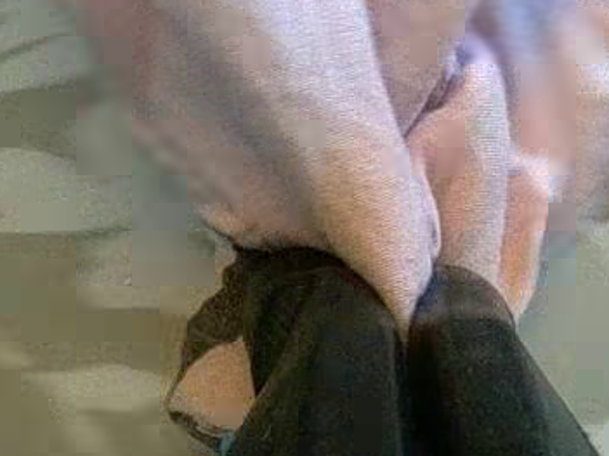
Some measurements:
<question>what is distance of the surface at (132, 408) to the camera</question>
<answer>Roughly 0.11 meters</answer>
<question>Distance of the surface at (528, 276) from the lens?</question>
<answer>Roughly 0.11 meters</answer>
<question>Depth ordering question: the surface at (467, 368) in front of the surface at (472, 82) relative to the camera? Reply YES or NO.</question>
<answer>YES</answer>
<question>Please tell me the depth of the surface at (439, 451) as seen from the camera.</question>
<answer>Roughly 0.06 meters</answer>
